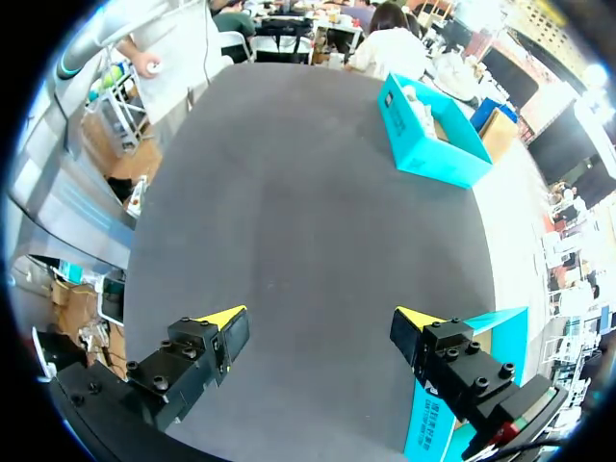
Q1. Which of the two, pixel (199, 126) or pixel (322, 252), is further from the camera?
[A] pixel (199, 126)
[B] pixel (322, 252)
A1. [A] pixel (199, 126)

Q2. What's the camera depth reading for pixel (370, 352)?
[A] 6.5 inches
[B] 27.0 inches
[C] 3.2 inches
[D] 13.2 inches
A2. [D] 13.2 inches

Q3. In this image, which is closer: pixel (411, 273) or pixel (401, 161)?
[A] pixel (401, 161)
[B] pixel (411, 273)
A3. [B] pixel (411, 273)

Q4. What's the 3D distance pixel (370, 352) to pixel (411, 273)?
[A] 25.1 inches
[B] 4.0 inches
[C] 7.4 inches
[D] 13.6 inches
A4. [C] 7.4 inches

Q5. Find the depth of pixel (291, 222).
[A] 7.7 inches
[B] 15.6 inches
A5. [B] 15.6 inches

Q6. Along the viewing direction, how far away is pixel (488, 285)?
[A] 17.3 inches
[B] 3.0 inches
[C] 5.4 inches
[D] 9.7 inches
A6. [A] 17.3 inches

